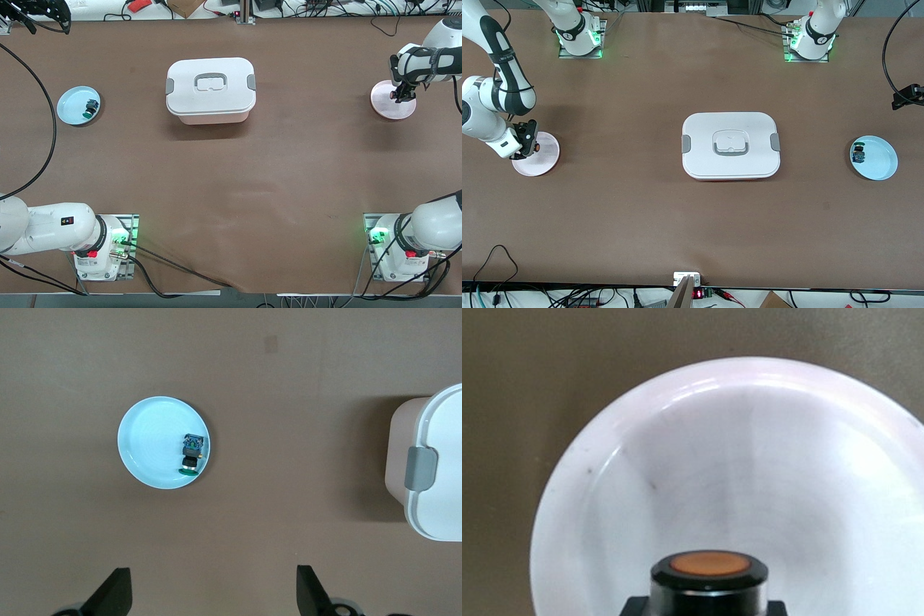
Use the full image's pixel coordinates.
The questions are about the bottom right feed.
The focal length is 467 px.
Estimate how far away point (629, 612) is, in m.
0.145
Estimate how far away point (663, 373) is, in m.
0.191
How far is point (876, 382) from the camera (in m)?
0.184
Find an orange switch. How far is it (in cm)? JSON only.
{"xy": [709, 604], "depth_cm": 13.1}
